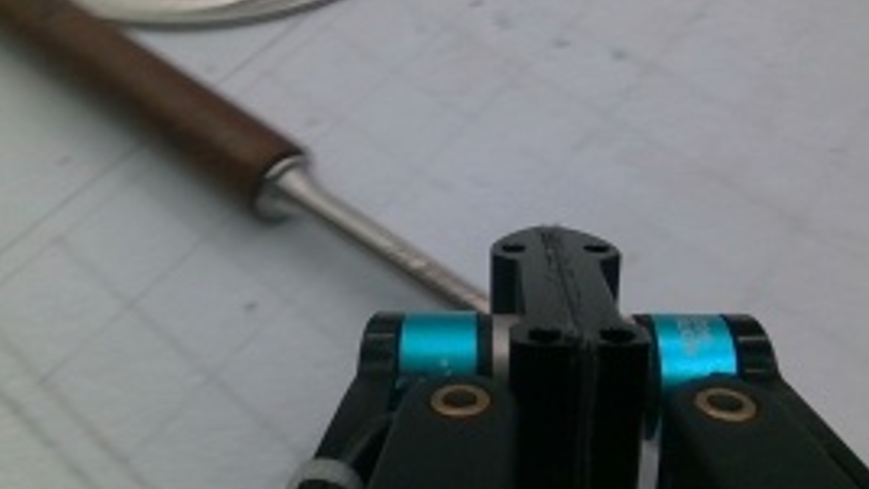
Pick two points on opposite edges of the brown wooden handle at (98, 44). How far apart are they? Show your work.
Physical span ~ 1.3 cm
Edges: (78, 75), (110, 26)
Span in pixels = sqrt((110 - 78)**2 + (75 - 26)**2) = 59 px
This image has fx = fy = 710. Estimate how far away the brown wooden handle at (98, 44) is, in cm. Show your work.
Distance = focal length * physical span / span in pixels = 710 * 1.3 / 59 = 15.6 cm
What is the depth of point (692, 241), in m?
0.145
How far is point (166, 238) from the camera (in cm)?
14.4
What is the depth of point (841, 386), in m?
0.129
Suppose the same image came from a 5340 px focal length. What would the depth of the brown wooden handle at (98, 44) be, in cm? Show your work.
Distance = focal length * physical span / span in pixels = 5340 * 1.3 / 59 = 117.7 cm
